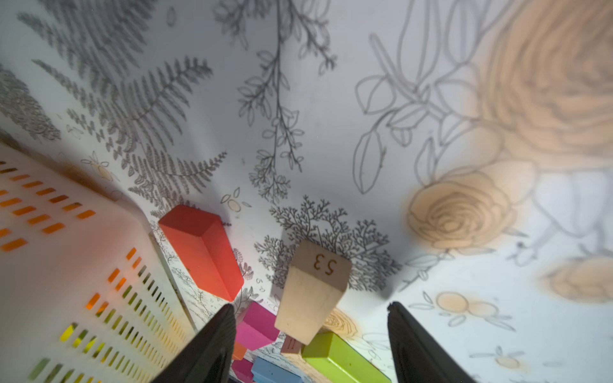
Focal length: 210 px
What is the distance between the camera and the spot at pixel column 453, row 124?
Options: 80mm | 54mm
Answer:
54mm
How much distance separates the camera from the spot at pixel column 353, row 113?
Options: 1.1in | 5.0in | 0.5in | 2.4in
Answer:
2.4in
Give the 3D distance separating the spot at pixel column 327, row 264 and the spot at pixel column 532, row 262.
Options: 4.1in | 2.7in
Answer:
2.7in
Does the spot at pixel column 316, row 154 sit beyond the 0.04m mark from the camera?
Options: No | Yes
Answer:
Yes
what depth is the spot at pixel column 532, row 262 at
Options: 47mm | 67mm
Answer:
67mm
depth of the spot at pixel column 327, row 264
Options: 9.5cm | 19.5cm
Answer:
9.5cm
